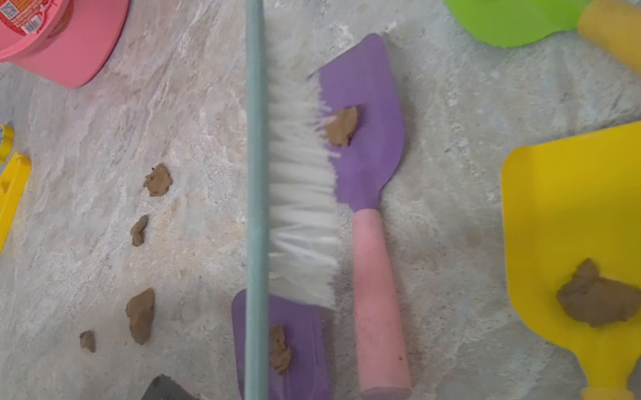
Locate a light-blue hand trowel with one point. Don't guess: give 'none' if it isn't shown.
none
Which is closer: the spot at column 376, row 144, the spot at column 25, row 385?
The spot at column 376, row 144.
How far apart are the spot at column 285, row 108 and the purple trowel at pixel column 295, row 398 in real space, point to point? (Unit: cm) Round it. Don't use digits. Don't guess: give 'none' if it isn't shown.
Twenty centimetres.
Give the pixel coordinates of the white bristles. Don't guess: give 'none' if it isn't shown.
column 302, row 190
